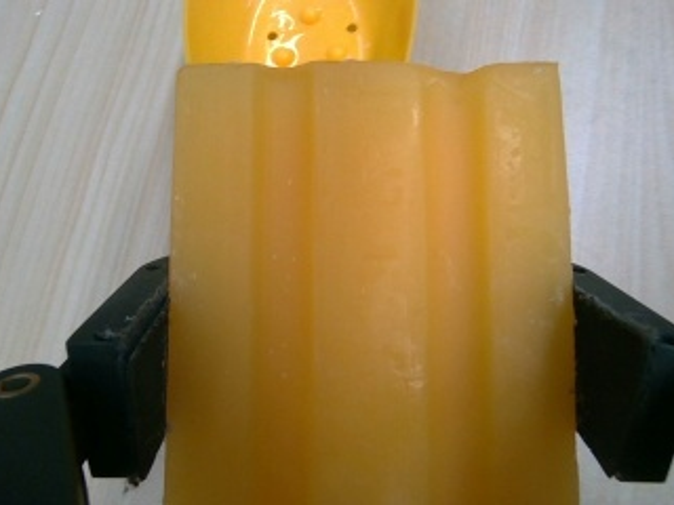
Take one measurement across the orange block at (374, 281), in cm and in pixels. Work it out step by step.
True size: about 6.7 cm
Edge pixels: (171, 281), (571, 281)
Apparent size = 571 - 171 = 400 px
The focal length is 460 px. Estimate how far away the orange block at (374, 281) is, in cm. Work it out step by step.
Distance from the camera = focal length * true size / apparent size = 460 * 6.7 / 400 = 7.7 cm
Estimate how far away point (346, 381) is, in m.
0.073
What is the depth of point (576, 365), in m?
0.078
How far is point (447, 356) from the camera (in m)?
0.075
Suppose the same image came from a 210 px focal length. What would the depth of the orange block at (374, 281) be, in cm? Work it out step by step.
Distance from the camera = focal length * true size / apparent size = 210 * 6.7 / 400 = 3.5 cm
